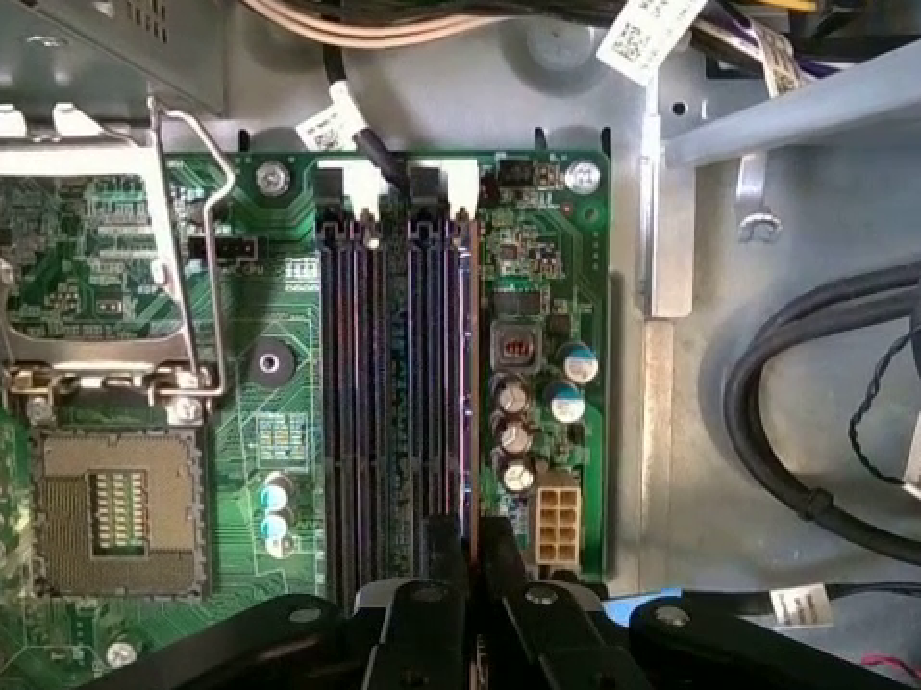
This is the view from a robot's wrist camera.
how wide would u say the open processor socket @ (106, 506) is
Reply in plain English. The open processor socket @ (106, 506) is roughly 4 cm across.
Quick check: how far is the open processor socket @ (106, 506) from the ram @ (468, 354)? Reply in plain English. The open processor socket @ (106, 506) and the ram @ (468, 354) are 10 cm apart.
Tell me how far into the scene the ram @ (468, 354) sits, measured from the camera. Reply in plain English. The ram @ (468, 354) has a depth from the camera of 17 cm.
